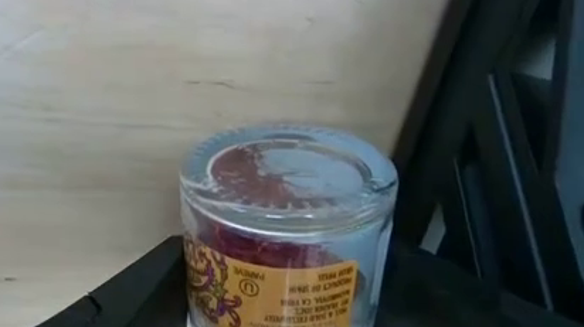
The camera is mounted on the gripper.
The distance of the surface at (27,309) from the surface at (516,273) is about 11 cm.
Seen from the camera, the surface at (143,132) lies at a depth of 10 cm.
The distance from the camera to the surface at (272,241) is 7 cm.
